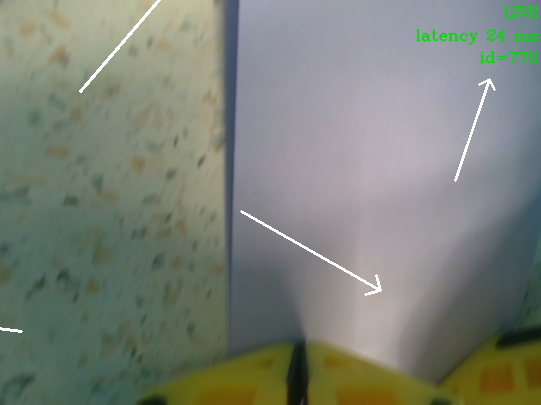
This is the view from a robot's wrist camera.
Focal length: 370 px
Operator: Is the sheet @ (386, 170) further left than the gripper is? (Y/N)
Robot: N
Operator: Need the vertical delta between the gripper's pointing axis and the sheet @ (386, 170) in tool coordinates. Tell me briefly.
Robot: About 4.4 cm up.
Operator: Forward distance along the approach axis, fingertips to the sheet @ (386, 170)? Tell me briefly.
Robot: About 2.0 cm.
